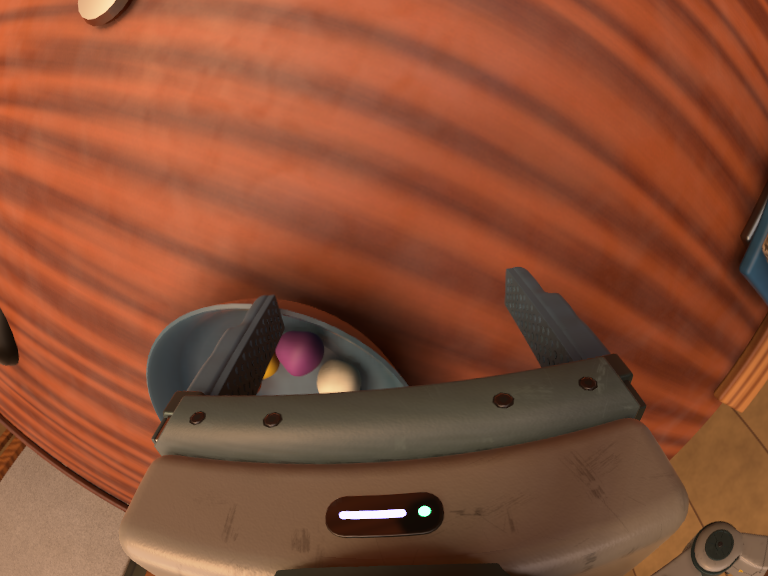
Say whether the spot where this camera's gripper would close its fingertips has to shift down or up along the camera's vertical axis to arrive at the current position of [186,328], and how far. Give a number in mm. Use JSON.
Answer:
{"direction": "down", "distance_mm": 20}

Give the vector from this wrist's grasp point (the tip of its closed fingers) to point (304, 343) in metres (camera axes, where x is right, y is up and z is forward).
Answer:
(-0.053, -0.029, 0.044)

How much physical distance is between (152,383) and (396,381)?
0.563 feet

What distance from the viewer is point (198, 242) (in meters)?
0.211

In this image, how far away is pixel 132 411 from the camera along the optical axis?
0.294 meters

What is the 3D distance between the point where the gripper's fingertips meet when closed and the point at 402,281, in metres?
0.060

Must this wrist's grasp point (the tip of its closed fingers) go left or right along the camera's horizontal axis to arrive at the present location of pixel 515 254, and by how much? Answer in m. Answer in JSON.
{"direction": "right", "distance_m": 0.082}

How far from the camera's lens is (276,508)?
0.161 ft

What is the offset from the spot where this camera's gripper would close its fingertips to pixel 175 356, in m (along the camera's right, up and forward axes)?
(-0.152, -0.043, 0.049)

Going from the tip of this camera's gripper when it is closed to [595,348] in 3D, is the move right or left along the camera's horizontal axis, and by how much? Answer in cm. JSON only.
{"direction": "right", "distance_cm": 6.3}

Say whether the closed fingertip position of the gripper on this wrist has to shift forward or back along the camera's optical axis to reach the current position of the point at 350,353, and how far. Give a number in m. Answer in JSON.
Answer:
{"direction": "forward", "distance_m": 0.069}

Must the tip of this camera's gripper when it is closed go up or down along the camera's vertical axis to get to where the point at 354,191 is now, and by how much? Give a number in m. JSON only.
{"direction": "up", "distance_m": 0.062}

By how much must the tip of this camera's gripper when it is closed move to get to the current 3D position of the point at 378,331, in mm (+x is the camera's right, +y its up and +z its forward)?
(-7, -25, 75)

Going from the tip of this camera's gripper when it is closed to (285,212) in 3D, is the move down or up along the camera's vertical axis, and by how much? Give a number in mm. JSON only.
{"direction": "up", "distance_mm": 52}

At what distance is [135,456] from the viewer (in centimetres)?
33.6

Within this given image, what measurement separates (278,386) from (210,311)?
0.107m

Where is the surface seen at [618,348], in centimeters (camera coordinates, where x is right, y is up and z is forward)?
(20.2, -5.2, 24.7)

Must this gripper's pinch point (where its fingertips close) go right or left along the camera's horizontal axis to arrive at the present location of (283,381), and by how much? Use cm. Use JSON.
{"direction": "left", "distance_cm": 8.1}

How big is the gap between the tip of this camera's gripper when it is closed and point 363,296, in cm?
6.6
